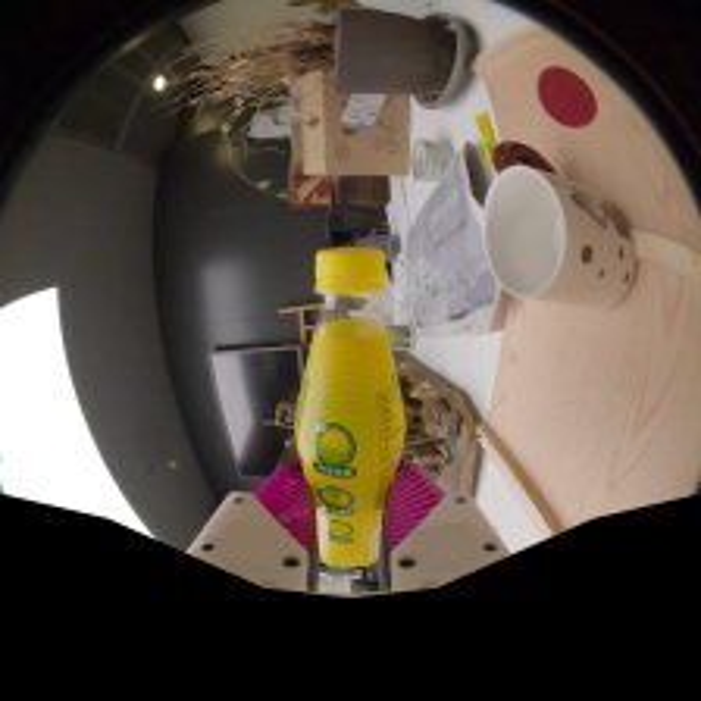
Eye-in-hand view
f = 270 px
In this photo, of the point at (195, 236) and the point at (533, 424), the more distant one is the point at (195, 236).
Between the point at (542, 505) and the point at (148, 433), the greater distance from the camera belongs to the point at (148, 433).
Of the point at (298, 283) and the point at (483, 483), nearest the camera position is the point at (483, 483).
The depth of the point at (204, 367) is 2.5 m.
